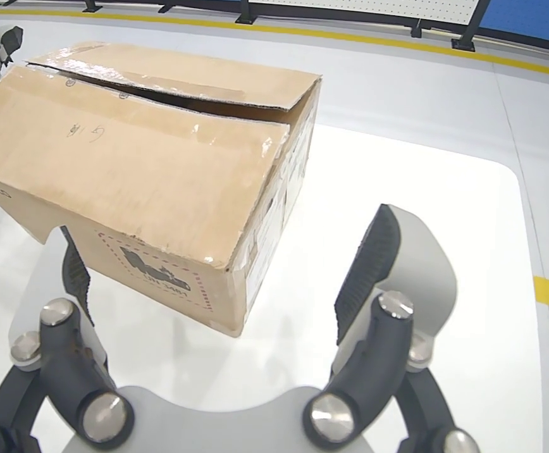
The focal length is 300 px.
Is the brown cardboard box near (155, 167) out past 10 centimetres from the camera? Yep.
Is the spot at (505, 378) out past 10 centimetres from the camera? Yep.
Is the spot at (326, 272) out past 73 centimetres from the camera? Nope.
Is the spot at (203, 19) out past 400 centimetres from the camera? Nope.
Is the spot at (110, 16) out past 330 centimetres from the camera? Nope.
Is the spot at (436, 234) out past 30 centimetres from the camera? Yep.
